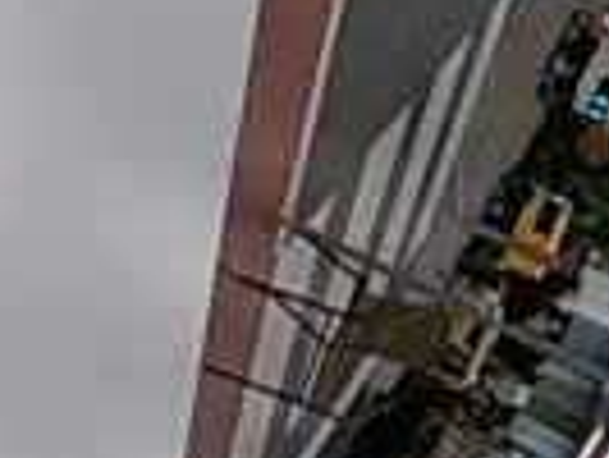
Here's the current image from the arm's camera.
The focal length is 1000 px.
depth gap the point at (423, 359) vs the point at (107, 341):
3.26 m
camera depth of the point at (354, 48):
3.81 m
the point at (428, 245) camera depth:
7.07 m
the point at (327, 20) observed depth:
3.41 m
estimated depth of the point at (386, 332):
3.71 m
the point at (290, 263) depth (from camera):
4.23 m
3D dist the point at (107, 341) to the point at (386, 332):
3.16 m
